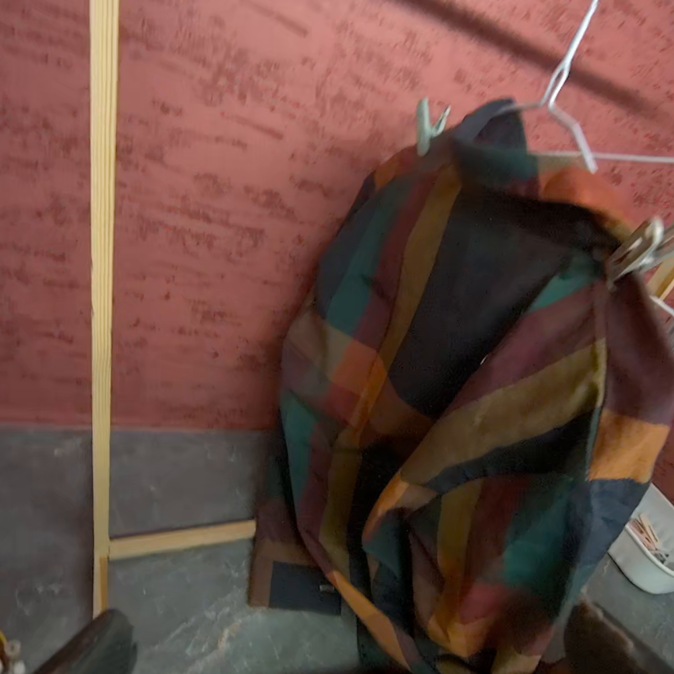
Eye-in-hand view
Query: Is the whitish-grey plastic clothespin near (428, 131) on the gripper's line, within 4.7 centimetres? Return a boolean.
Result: False
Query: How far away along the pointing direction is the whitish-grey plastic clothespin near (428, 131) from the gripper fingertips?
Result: 41.9 centimetres
